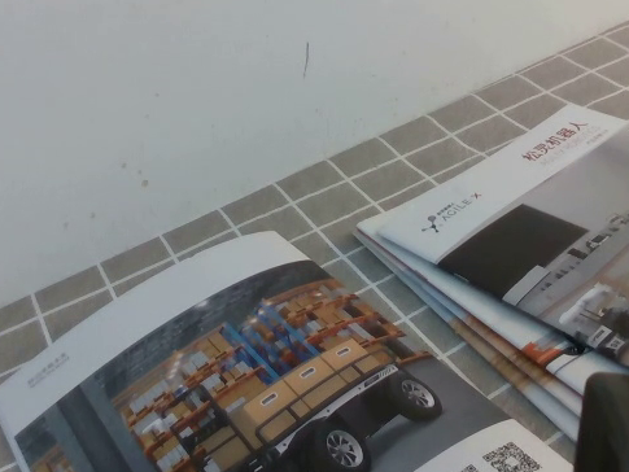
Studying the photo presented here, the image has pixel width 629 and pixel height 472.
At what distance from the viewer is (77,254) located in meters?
0.573

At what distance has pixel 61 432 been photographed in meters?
0.444

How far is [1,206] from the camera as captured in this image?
0.524 meters

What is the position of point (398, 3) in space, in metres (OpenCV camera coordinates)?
(0.065, -0.181, 0.608)

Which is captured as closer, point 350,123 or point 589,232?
point 589,232

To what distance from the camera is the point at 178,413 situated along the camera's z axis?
1.399ft

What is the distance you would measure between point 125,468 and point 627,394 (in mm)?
353

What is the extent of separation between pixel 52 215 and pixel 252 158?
6.04 inches

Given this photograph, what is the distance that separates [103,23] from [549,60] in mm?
420

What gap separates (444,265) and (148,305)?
190 mm

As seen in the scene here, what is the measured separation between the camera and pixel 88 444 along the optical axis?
43.1cm

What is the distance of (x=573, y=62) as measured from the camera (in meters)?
0.713

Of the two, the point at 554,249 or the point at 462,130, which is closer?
the point at 554,249

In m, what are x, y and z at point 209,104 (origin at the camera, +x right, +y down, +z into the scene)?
(-0.076, -0.095, 0.565)

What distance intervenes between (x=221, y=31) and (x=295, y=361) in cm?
24.1

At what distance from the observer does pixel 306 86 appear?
1.976 feet

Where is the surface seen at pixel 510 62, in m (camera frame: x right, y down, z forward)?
(0.177, -0.157, 0.706)

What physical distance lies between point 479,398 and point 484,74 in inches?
14.84

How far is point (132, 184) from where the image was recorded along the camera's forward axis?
0.567 m

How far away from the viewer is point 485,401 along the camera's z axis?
0.405m
